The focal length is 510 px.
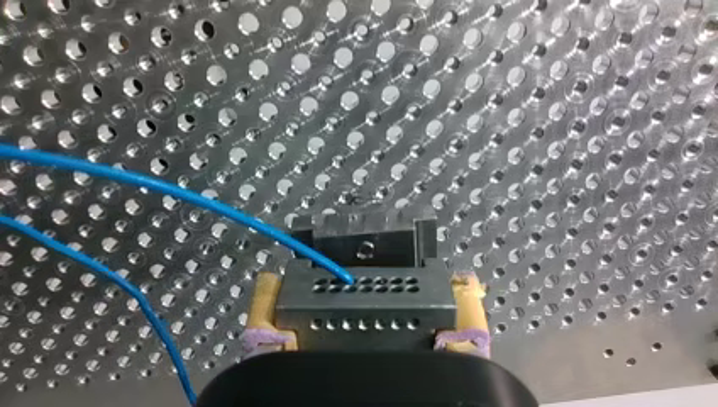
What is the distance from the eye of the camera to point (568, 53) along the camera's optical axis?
0.807ft

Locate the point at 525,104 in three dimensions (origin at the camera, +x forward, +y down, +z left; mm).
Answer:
(255, -57, -82)

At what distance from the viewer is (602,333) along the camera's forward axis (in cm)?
30.5

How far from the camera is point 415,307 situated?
4.25 inches

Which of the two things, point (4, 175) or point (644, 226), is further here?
point (644, 226)

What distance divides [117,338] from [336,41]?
0.693 feet

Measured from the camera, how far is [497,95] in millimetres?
255

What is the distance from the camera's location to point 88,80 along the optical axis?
24.1cm

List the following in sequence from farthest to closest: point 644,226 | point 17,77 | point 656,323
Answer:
point 656,323, point 644,226, point 17,77

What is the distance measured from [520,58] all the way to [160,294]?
228mm

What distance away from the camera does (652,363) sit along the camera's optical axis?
0.316 metres

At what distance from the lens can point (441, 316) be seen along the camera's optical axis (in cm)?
10.8

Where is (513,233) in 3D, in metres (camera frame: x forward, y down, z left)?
(0.279, 0.008, -0.084)

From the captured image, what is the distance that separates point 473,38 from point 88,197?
8.20 inches

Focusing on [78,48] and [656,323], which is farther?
[656,323]

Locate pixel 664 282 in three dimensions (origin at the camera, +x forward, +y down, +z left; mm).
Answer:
(292, 37, -173)

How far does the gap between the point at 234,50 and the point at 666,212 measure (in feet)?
0.789

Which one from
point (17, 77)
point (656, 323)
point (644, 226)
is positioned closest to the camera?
point (17, 77)

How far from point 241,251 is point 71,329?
0.114 m

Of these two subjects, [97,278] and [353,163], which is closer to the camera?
[353,163]

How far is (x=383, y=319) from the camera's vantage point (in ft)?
0.360

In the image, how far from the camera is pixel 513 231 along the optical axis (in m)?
0.279

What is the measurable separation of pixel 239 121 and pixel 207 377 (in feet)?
0.528
